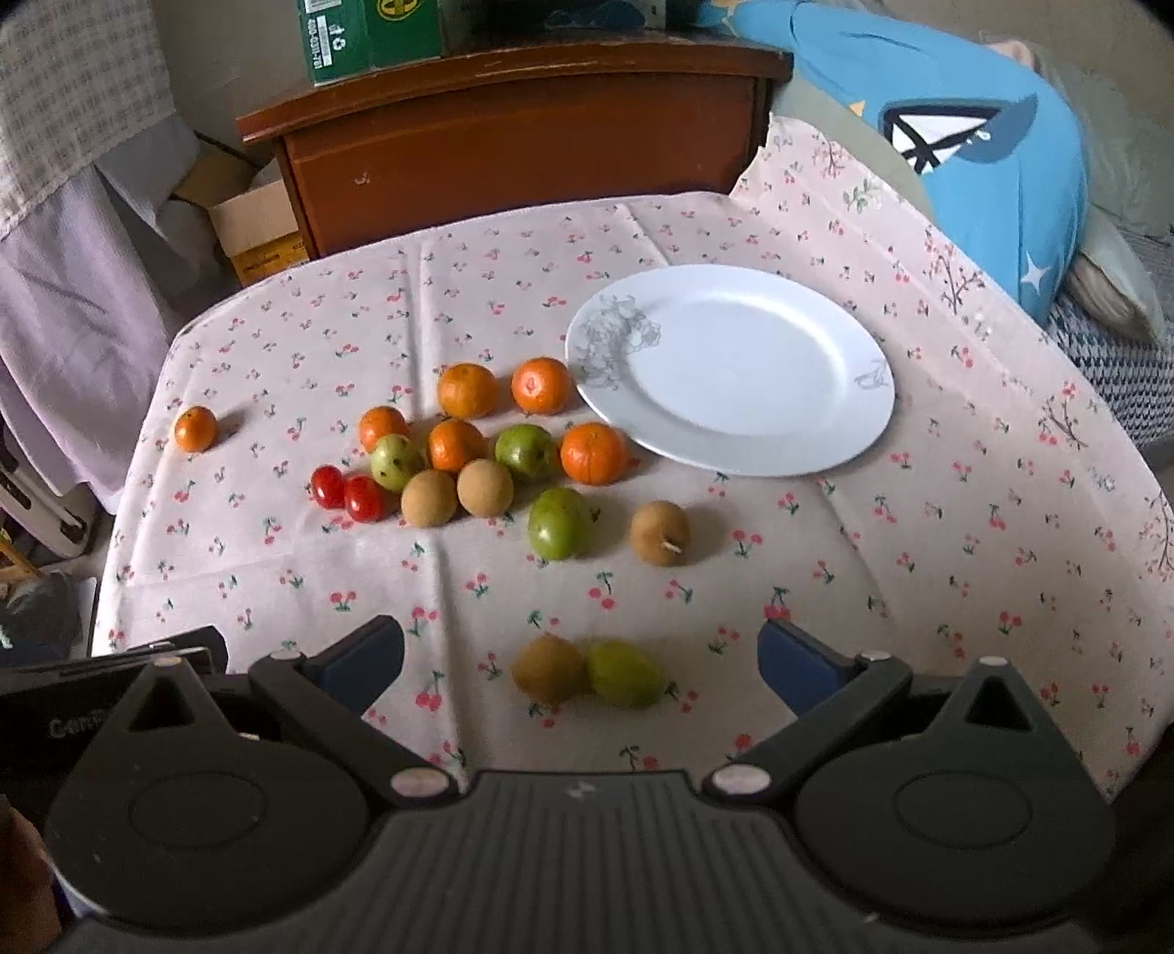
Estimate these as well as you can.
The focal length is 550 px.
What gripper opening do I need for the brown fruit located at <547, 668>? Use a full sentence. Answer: The brown fruit located at <547, 668> is approximately 2.8 cm in width.
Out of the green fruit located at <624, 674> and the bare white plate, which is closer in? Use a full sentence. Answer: The green fruit located at <624, 674> and the bare white plate differ in depth, and the closer of them is the green fruit.
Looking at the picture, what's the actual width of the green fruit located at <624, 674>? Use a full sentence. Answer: A gripper closing on the green fruit located at <624, 674> needs an opening of about 2.8 cm.
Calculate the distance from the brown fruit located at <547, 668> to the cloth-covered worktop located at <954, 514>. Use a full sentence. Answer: In the real scene, the brown fruit located at <547, 668> and the cloth-covered worktop are separated by 23.3 cm, point to point.
